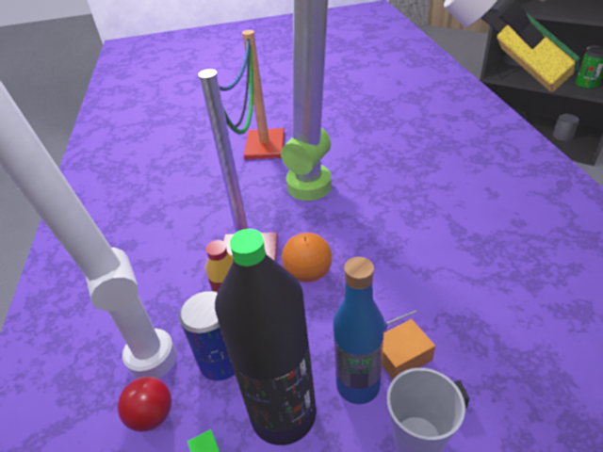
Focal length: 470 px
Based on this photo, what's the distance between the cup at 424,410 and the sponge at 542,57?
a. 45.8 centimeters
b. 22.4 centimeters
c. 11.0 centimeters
a
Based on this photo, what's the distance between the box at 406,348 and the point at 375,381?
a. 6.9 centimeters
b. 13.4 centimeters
a
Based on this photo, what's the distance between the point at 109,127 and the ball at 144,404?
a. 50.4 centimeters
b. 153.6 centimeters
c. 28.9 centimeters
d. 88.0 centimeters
d
